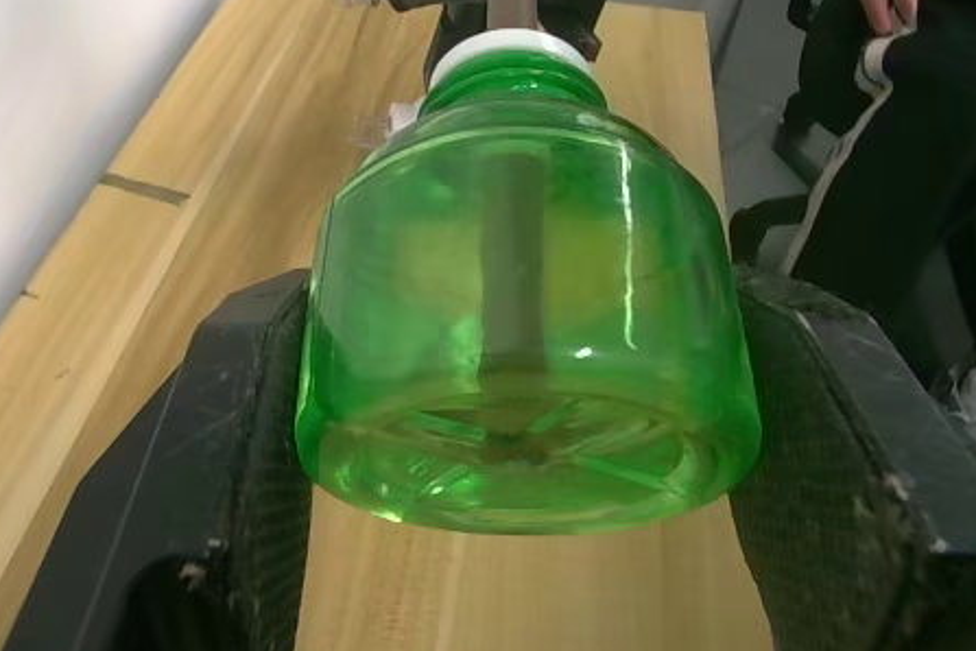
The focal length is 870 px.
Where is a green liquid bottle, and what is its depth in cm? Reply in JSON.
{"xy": [529, 363], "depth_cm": 6.8}
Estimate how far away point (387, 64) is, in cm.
47.9
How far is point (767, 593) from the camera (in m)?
0.078
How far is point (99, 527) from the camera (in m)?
0.061
